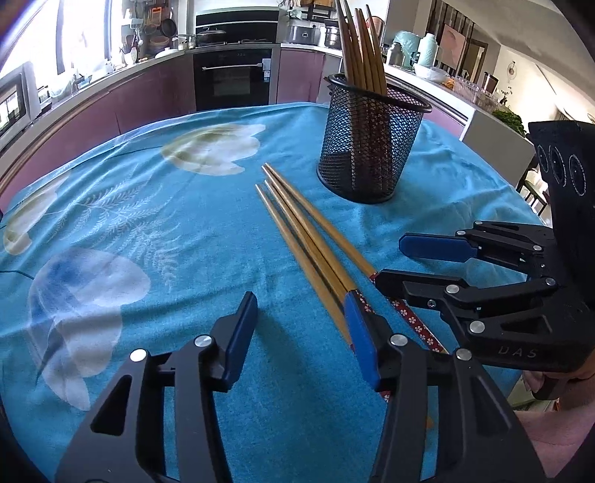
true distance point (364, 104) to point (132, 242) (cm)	18.8
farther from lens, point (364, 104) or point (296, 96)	point (296, 96)
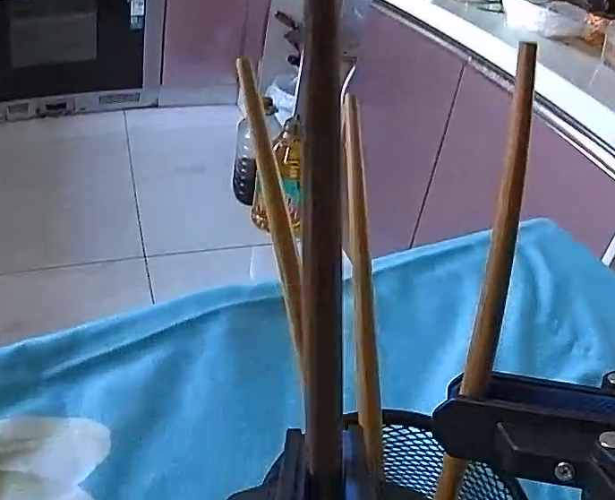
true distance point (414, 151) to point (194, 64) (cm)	141.4
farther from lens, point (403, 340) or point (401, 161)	point (401, 161)
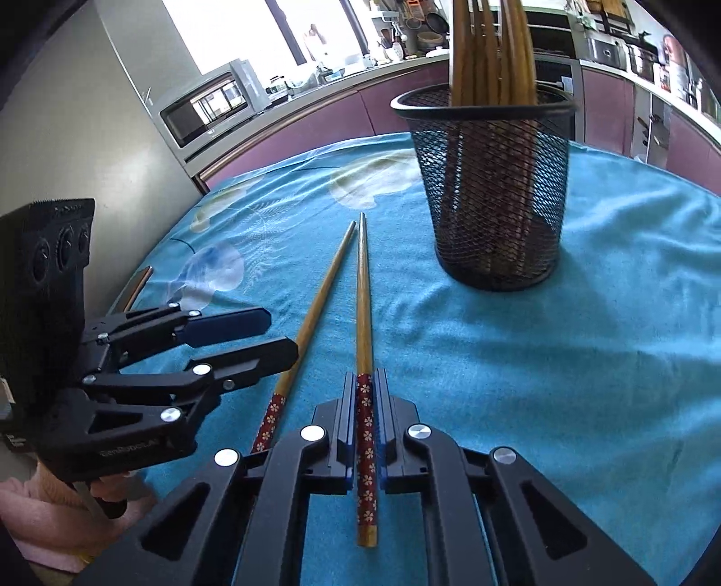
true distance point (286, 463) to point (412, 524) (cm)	6.0
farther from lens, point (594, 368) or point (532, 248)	point (532, 248)
